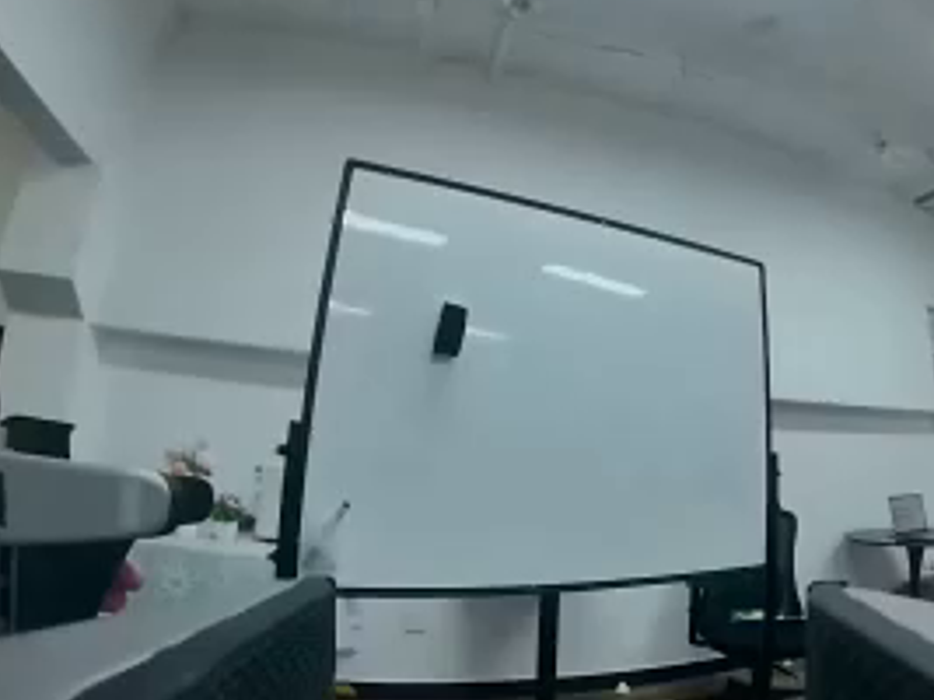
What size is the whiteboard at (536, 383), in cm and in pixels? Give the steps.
Real size ~ 94.9 cm
Endpoints: (531, 594), (542, 205)
Size in the image = sqrt((542 - 531)**2 + (594 - 205)**2) = 389 px
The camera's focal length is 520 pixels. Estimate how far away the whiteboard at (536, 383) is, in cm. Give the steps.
Distance = focal length * real size / size in the image = 520 * 94.9 / 389 = 126.9 cm
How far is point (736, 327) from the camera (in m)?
1.534
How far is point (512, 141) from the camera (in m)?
2.804
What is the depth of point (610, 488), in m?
1.251
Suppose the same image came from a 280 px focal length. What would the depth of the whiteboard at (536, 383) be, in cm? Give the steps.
Distance = focal length * real size / size in the image = 280 * 94.9 / 389 = 68.3 cm
